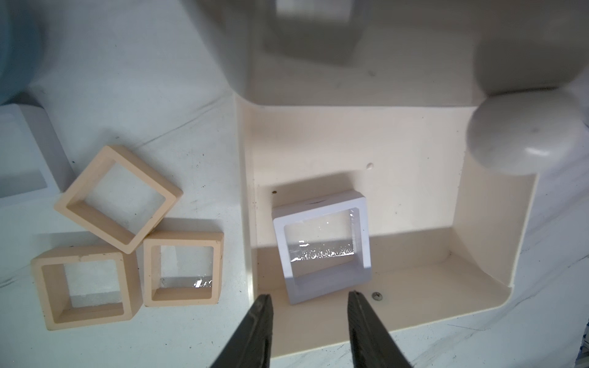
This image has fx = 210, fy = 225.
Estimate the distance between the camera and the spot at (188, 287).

23.0 cm.

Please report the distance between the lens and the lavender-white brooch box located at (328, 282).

19.7 cm.

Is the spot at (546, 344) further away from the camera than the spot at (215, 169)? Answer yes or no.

Yes.

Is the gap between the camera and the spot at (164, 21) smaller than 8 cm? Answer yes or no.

No.

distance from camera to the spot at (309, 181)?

18.8 cm.

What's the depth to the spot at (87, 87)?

17.5 cm.

